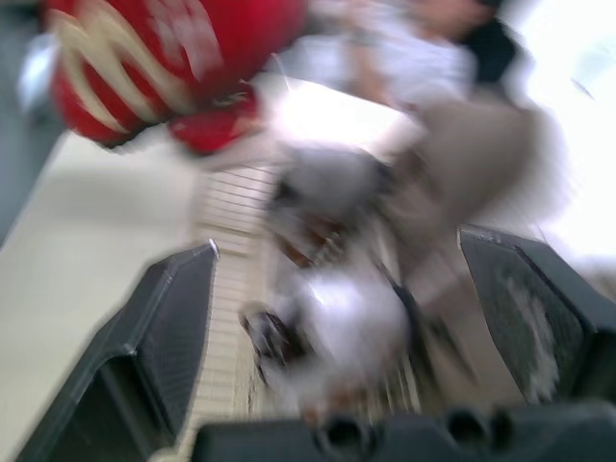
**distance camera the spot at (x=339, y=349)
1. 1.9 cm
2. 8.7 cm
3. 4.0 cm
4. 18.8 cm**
4

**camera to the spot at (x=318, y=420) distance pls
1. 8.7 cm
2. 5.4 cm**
2

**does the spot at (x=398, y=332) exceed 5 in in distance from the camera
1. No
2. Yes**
2

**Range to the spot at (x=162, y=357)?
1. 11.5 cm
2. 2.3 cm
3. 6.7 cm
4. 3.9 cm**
3

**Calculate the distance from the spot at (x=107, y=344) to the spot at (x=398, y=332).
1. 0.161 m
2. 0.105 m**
1

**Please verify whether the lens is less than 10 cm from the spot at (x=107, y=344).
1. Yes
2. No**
1

